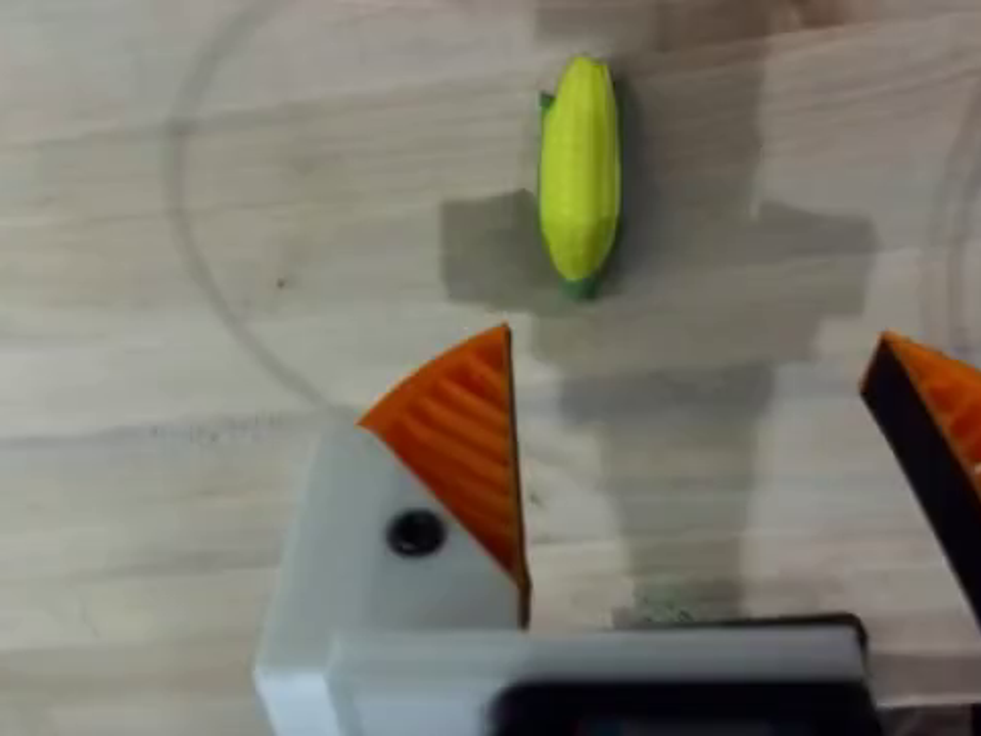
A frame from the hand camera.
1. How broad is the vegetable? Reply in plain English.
It measures about 1.3in.
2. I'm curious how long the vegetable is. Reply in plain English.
It comes to about 3.9in.
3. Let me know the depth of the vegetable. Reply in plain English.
Approximately 11.6in.
